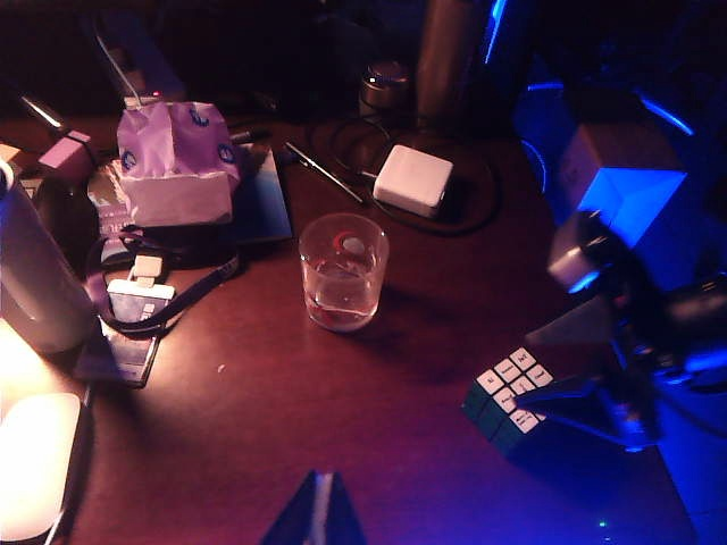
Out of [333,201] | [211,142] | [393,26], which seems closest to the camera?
[211,142]

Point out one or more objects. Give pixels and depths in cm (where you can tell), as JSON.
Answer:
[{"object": "white charger box", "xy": [411, 181], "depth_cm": 60.0}, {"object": "tissue packet", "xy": [172, 159], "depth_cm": 49.5}, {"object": "glass cup", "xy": [342, 274]}]

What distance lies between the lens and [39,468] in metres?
0.401

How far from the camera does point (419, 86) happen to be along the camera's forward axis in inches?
25.95

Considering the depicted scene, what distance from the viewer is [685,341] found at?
33.0 centimetres

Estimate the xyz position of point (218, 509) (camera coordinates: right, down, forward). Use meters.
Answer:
(-0.121, 0.184, 0.406)

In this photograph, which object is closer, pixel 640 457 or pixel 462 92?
pixel 640 457

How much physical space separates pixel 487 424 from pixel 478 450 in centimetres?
2.6

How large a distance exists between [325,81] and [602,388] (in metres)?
0.580

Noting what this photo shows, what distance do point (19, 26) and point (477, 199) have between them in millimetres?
649

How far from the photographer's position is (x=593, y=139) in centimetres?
67.2

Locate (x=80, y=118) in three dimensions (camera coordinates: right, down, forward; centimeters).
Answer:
(-37.5, -19.9, 66.3)

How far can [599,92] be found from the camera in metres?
0.738

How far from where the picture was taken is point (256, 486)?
16.45 inches

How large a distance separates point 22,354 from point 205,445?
19.3 cm

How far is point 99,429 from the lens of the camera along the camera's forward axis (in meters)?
0.434

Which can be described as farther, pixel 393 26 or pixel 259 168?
pixel 393 26

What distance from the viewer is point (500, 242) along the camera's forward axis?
1.951 ft
